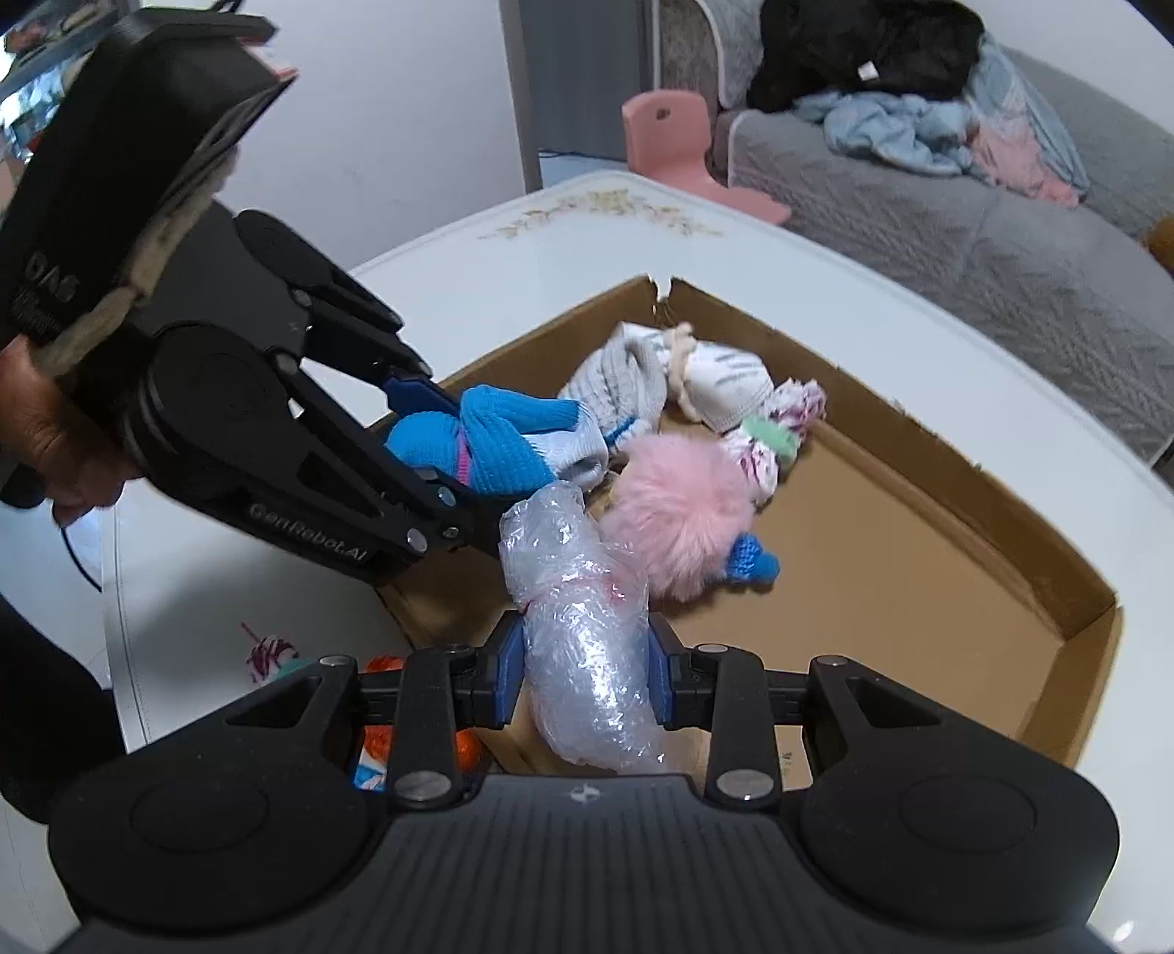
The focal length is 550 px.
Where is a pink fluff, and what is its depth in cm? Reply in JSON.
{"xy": [682, 505], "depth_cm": 19.6}
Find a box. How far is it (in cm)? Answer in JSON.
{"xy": [919, 571], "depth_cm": 21.9}
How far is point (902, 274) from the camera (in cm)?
87.1
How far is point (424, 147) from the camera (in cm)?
104.0
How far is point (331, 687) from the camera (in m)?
0.077
